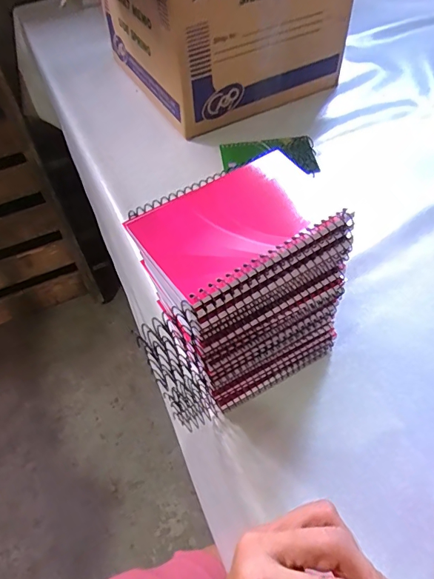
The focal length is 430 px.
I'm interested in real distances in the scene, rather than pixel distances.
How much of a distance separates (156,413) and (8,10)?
3.459 feet

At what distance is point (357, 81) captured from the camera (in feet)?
2.233

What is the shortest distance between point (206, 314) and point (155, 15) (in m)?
0.467

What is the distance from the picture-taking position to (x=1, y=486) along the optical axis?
1.116 meters

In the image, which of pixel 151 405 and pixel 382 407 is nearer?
pixel 382 407

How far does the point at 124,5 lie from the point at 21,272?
3.028 feet

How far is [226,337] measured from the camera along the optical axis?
300 mm

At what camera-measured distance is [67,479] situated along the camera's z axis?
3.689 ft

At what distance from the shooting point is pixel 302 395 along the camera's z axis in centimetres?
39.8

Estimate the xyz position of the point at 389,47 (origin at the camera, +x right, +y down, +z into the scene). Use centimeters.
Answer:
(30.0, -42.2, 75.1)

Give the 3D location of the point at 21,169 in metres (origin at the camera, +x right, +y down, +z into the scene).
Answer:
(-0.527, -0.325, 1.161)

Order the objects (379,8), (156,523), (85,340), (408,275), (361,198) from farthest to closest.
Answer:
1. (85,340)
2. (156,523)
3. (379,8)
4. (361,198)
5. (408,275)

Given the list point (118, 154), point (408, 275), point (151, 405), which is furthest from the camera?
point (151, 405)

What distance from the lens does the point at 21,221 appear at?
4.088 ft

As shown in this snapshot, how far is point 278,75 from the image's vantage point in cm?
62.3

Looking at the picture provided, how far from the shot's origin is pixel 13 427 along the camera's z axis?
1.205 m

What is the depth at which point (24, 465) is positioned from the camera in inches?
45.10

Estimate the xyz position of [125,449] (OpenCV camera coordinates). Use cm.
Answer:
(-24.7, 43.0, 116.0)

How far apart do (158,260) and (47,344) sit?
3.920 ft

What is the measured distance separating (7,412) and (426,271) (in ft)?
3.881

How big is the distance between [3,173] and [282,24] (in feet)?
2.889

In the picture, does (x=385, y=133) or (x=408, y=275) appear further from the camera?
(x=385, y=133)

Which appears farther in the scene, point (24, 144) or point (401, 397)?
point (24, 144)
